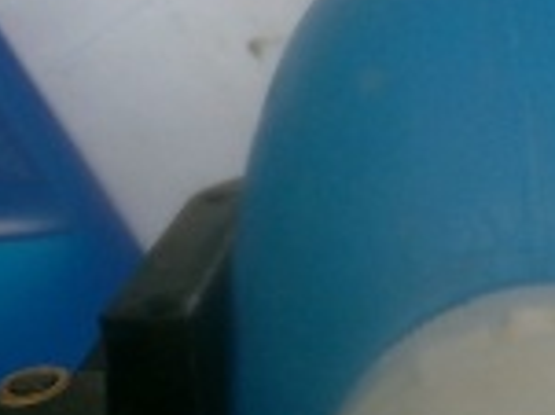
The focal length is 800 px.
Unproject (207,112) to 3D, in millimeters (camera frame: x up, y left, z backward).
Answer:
(39, 27, -335)

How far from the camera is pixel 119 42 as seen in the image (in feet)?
1.111

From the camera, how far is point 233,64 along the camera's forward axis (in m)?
0.331

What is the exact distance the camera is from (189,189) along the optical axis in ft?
1.110

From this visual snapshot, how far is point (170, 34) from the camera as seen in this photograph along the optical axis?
1.097 ft

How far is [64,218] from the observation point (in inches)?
11.65

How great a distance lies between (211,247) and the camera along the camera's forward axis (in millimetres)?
90

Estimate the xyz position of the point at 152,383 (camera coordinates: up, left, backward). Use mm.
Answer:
(-16, 11, -77)

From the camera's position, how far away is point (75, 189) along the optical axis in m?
0.319

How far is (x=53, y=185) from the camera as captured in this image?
30.3 centimetres

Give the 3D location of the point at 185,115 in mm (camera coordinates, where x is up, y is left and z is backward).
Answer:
(38, 36, -336)

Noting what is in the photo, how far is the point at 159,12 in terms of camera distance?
0.334 m
